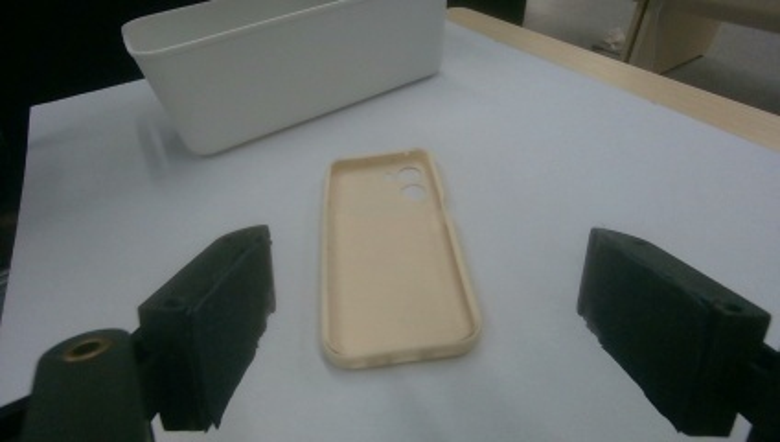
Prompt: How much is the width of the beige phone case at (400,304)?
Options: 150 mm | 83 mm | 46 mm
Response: 83 mm

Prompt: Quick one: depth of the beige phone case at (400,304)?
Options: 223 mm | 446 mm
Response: 223 mm

